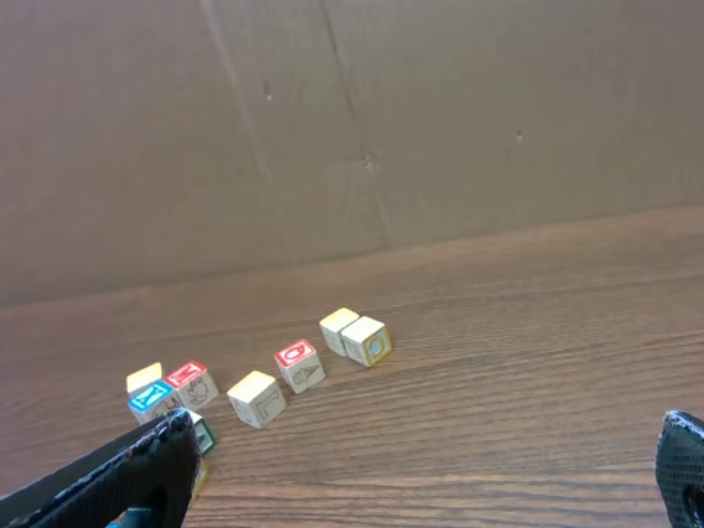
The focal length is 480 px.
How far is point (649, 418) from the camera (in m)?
0.316
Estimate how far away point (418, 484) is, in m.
0.309
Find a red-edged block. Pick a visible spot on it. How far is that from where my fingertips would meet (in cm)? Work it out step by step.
Where the fingertips would meet: pixel (423, 436), depth ≈ 9.5 cm
Red-edged block: pixel (191, 382), depth ≈ 41.9 cm
Forward = object depth − fingertip depth = 41.9 − 9.5 = 32.4 cm
Right of the fingertips ≈ -20.6 cm
Down from the fingertips ≈ 7.1 cm
Distance = √(forward² + right² + down²) = √(32.4² + (-20.6)² + 7.1²) = 39.0 cm
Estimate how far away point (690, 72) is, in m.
0.524
